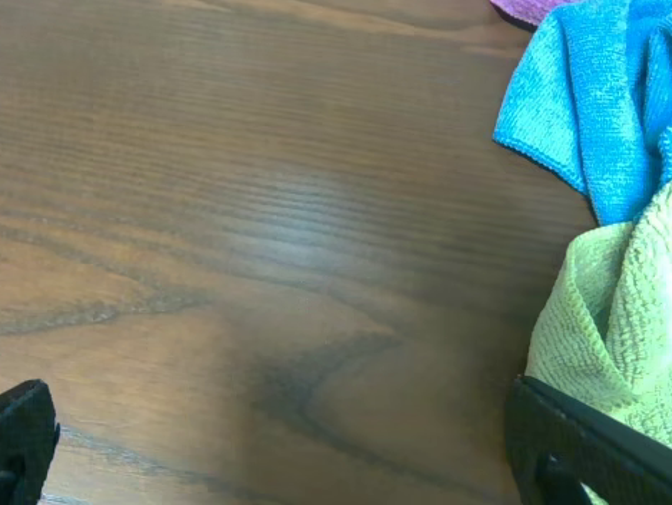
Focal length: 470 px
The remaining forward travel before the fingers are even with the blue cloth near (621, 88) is 13.8 cm.
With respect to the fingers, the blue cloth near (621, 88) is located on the right.
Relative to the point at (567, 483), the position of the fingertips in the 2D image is higher.
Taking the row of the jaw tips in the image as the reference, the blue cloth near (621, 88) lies above it.
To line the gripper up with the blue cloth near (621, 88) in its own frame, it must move 5.0 cm up.
